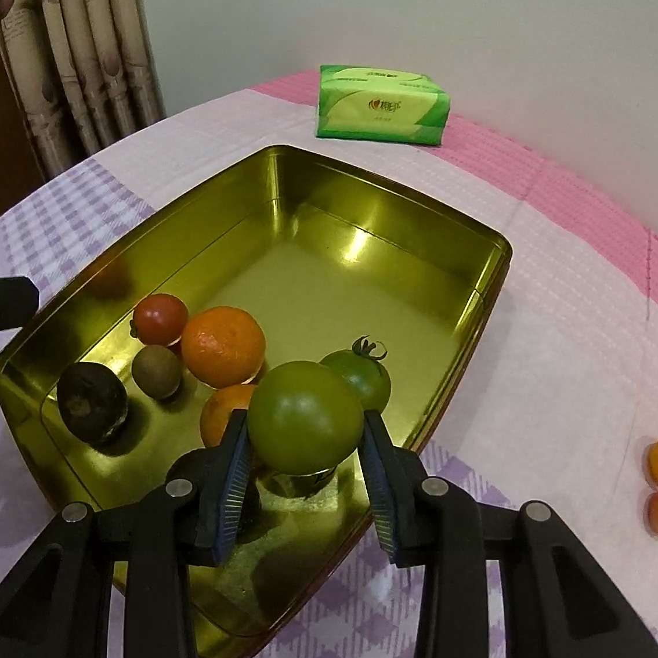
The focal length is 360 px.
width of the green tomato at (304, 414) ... 0.035 metres
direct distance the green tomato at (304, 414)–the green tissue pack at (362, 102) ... 0.315 metres
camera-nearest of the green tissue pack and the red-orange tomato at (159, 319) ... the red-orange tomato
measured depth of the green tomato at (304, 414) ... 0.100 metres
